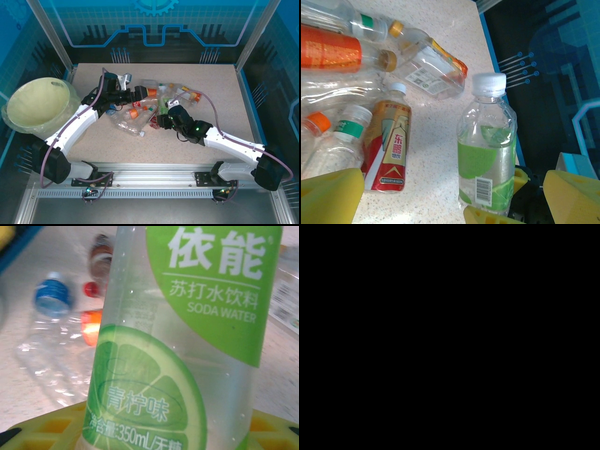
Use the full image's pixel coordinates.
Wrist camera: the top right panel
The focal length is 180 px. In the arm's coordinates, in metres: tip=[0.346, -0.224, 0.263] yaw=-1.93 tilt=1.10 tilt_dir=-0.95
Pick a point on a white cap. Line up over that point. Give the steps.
White cap: pixel (489, 84)
Spot straight below the gripper: (323, 177)
Gap right in the picture: about 0.056 m
Gap up in the picture: about 0.081 m
Picture right, in the arm's axes = (cos(yaw), sin(yaw)) = (cos(-1.93), sin(-1.93)) = (-0.352, -0.936)
Picture up, in the arm's axes = (-sin(yaw), cos(yaw)) = (0.936, -0.352)
Move = gap right * picture right + gap up * picture up = 0.056 * (-0.352, -0.936) + 0.081 * (0.936, -0.352) = (0.056, -0.081) m
Goal = tip + move = (0.346, -0.224) + (0.056, -0.081) = (0.402, -0.305) m
Distance to move = sqrt(0.056^2 + (-0.081)^2) = 0.098 m
Lined up already (within 0.02 m)? 0.098 >= 0.02, so no
